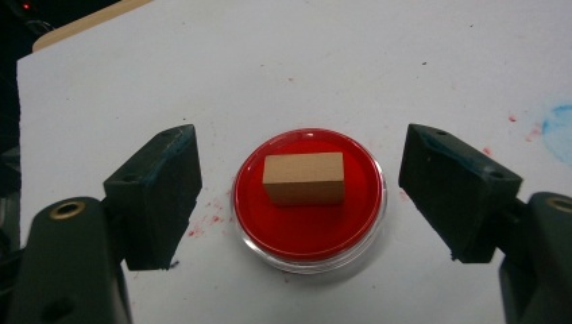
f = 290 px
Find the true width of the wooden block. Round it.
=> 3 centimetres
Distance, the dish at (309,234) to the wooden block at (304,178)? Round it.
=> 3 centimetres
